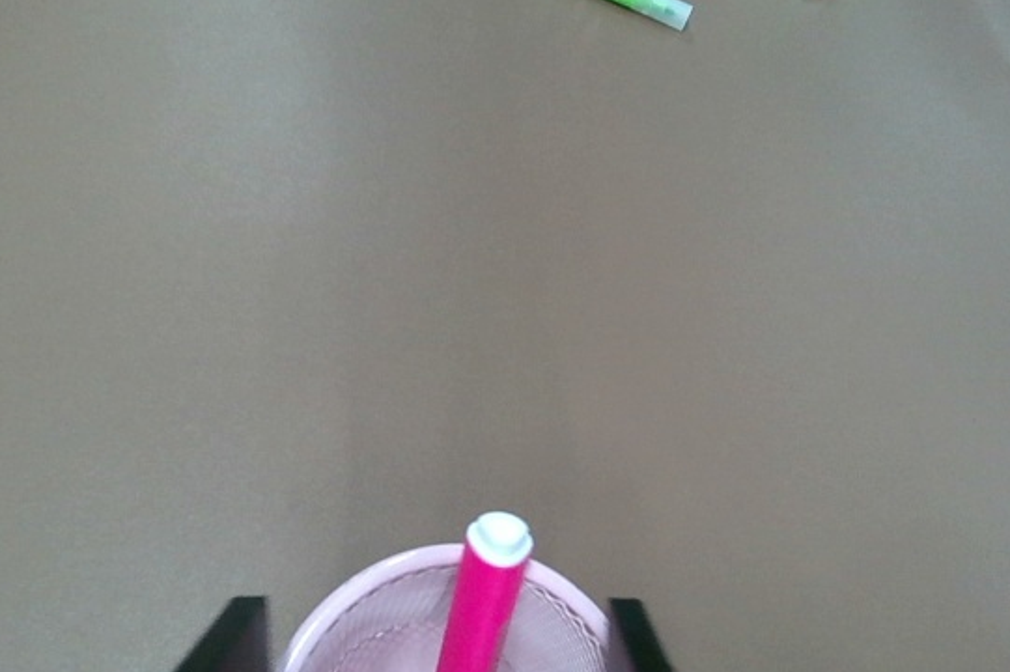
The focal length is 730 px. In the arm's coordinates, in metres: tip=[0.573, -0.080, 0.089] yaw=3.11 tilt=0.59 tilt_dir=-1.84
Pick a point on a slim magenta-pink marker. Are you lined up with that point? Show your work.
Slim magenta-pink marker: at (471, 661)
Where the gripper would land: (417, 653)
Gap right in the picture ≈ 0.010 m
Gap up in the picture ≈ -0.007 m
Picture right, in the arm's axes = (cos(yaw), sin(yaw)) = (cos(3.11), sin(3.11)) = (-1.000, 0.032)
Picture up, in the arm's axes = (-sin(yaw), cos(yaw)) = (-0.032, -1.000)
Move = gap right × picture right + gap up × picture up = 0.010 × (-1.000, 0.032) + (-0.007) × (-0.032, -1.000) = (-0.010, 0.007) m
Target = tip + move = (0.573, -0.080) + (-0.010, 0.007) = (0.563, -0.073) m
Length of the move = √((-0.010)² + 0.007²) = 0.012 m
Lined up (within 0.02 m)? 0.012 < 0.02, so yes
